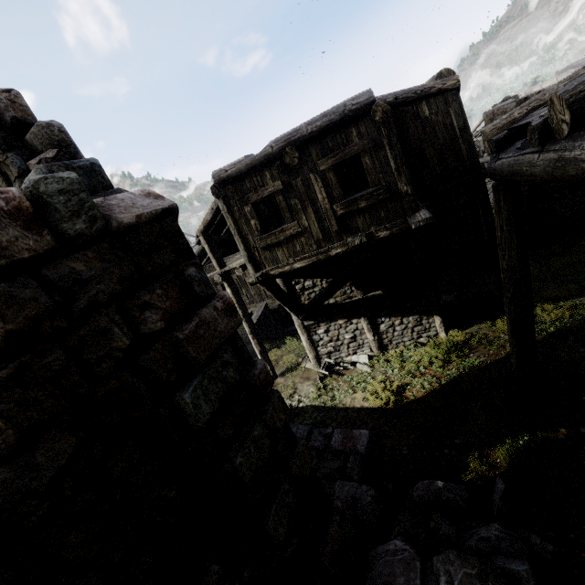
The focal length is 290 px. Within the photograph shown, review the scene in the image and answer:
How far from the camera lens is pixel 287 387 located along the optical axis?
12047mm

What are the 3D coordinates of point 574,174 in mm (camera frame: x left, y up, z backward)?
(-2764, 1160, -2867)

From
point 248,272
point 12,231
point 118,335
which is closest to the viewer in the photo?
point 12,231

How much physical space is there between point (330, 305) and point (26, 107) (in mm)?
9435

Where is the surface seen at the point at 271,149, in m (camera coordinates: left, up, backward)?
(0.54, 3.58, -7.32)

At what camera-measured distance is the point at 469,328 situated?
34.9 feet

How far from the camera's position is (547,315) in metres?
8.98

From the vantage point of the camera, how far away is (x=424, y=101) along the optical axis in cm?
835

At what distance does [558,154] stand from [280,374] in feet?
39.5

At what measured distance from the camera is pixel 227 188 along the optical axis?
312 inches

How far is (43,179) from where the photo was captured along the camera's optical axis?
182cm

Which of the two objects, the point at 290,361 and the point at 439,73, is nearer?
the point at 439,73

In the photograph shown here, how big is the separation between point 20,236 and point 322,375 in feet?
36.1

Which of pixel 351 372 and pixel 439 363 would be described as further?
pixel 351 372

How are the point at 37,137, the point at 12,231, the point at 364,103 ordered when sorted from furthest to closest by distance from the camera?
the point at 364,103 > the point at 37,137 > the point at 12,231

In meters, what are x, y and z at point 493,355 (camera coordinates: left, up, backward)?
(-5.92, -1.85, -8.62)

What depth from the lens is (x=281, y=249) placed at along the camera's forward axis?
328 inches

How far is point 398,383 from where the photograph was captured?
8.86 metres

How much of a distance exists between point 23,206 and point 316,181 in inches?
259

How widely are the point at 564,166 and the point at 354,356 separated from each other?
9.36 metres

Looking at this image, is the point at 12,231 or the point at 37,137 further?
the point at 37,137

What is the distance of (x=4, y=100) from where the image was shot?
2.71 meters

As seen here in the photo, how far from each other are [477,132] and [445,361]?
49081mm
